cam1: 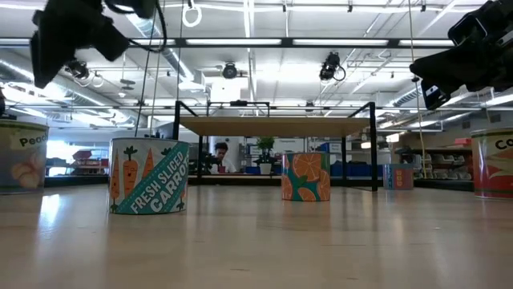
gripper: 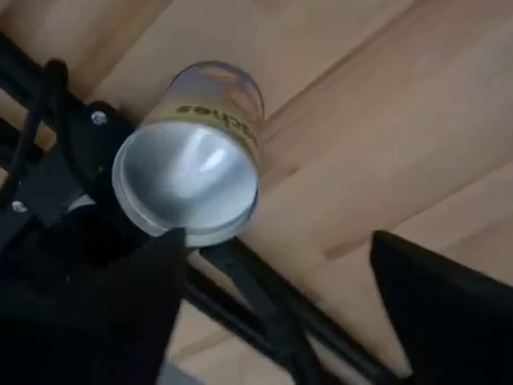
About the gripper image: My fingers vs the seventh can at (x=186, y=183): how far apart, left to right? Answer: Left by 4.1 centimeters
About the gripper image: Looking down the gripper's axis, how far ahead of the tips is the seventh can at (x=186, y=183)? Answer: Around 5.9 centimeters
